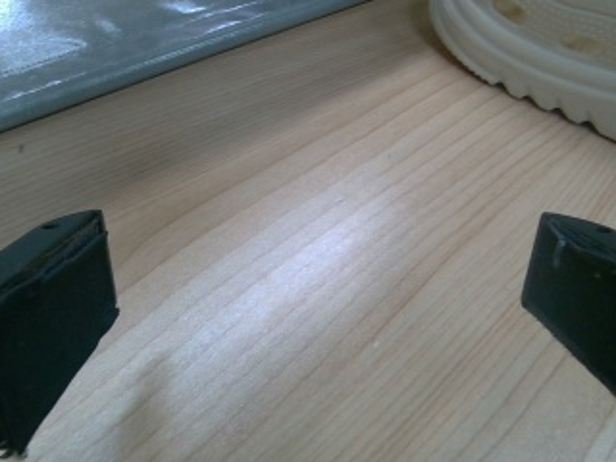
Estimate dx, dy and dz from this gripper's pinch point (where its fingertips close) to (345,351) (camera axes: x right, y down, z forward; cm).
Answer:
(0.6, 3.7, 2.3)

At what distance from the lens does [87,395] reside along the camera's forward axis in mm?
115

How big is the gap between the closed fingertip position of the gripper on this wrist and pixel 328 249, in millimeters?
43

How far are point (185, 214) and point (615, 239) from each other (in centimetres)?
12.7

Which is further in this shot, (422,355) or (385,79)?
(385,79)

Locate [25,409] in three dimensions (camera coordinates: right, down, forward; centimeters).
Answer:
(-4.4, 2.8, 6.2)

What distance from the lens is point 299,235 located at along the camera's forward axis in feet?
0.512

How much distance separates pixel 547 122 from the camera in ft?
0.722

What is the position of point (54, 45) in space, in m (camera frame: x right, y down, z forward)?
(-0.118, -0.086, 0.189)

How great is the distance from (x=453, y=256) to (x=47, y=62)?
19.3 cm

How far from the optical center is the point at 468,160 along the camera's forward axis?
0.636 feet

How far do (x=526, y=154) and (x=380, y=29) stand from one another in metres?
0.110

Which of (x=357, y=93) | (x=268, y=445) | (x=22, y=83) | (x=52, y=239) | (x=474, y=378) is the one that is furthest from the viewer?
(x=357, y=93)

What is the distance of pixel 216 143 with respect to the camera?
17.5 cm

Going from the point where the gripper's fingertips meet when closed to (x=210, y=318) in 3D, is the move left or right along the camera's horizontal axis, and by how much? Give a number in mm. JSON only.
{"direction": "left", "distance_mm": 37}

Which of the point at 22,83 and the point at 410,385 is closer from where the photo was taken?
the point at 410,385

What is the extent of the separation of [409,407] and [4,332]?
4.32 inches

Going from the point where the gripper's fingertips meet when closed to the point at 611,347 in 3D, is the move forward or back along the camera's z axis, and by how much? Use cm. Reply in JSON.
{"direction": "back", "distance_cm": 3.9}

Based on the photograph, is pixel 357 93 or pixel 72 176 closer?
pixel 72 176

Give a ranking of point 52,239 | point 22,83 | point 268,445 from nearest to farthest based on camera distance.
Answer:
point 52,239, point 268,445, point 22,83

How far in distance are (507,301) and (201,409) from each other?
0.113 metres

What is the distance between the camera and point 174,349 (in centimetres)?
12.6

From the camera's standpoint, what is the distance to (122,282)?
0.443ft

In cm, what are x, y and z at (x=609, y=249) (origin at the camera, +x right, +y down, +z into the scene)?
(5.2, 0.3, 7.4)

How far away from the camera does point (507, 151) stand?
202 millimetres

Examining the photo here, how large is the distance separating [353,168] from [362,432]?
10.3 cm

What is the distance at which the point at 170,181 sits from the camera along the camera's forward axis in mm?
160
